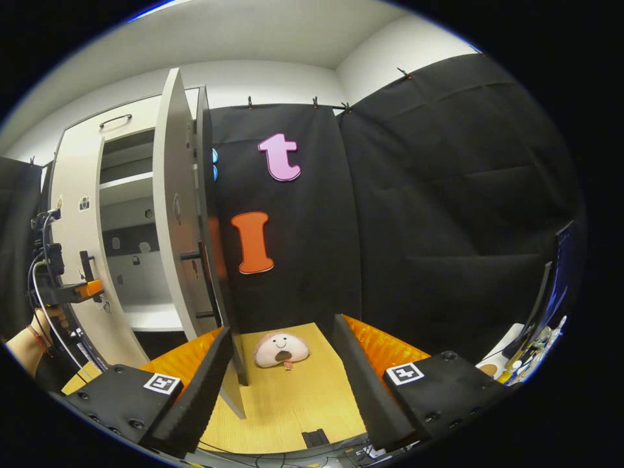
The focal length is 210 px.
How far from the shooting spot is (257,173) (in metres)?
0.913

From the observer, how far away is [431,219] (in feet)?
2.509

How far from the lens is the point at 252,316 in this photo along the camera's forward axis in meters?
0.941

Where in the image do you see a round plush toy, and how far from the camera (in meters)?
(281,349), 0.655 meters

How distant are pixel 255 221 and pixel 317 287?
488mm

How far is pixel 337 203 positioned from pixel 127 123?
967 mm

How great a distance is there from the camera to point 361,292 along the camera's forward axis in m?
1.134

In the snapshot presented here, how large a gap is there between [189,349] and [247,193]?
0.890 meters

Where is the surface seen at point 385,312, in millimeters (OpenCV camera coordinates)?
(407, 460, 990)

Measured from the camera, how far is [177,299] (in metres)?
0.197

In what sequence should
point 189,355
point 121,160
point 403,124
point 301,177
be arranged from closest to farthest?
1. point 189,355
2. point 121,160
3. point 403,124
4. point 301,177

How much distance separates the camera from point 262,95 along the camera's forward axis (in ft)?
3.151

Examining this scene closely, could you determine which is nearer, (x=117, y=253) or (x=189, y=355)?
(x=189, y=355)

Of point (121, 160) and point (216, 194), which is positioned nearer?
point (121, 160)

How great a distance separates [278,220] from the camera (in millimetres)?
960

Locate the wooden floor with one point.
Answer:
(301, 403)

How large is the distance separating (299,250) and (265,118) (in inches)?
31.34

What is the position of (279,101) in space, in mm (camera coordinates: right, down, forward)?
(-152, -891, 993)

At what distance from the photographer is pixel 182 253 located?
0.781 ft
